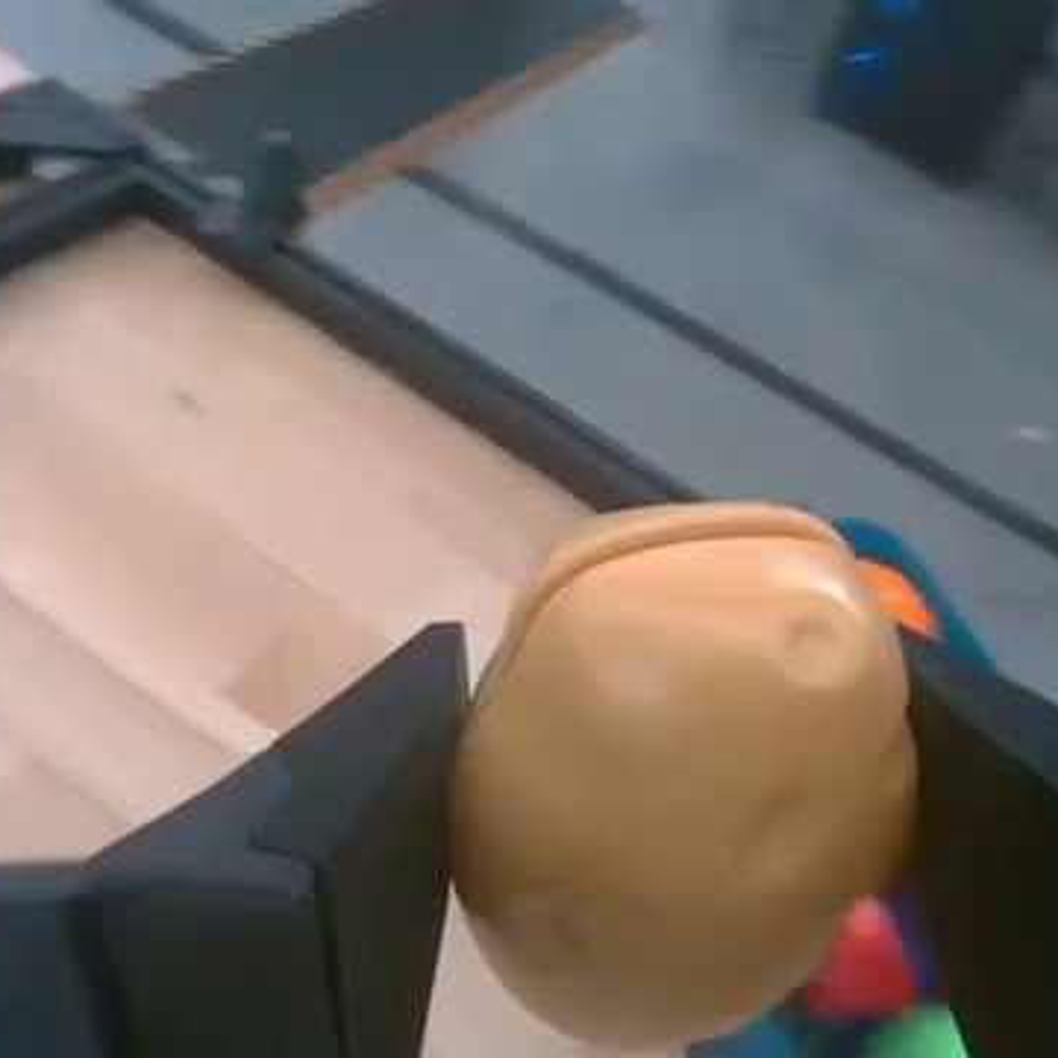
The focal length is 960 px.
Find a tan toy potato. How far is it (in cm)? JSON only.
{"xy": [686, 768], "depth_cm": 8.0}
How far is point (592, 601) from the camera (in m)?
0.087
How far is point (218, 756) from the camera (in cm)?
28.1
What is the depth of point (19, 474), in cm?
32.2
